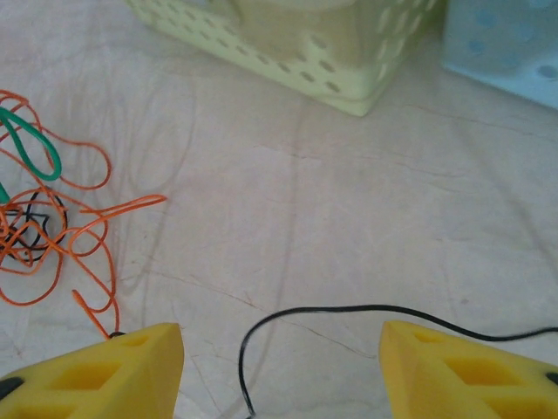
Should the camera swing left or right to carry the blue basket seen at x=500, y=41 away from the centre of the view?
left
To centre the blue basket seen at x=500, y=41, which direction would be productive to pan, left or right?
right
